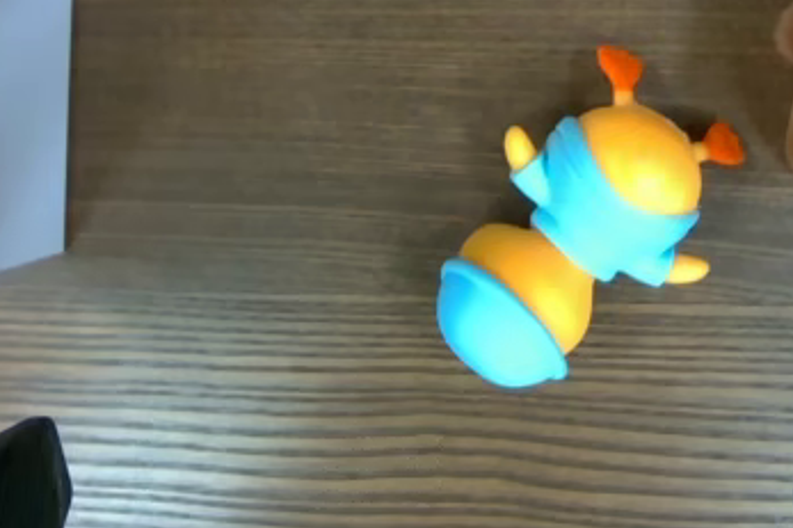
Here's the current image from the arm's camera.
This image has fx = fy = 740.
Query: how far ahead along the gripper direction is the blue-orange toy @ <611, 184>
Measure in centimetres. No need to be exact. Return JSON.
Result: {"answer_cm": 13}
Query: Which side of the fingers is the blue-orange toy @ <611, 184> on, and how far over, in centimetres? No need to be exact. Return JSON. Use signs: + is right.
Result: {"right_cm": 5}
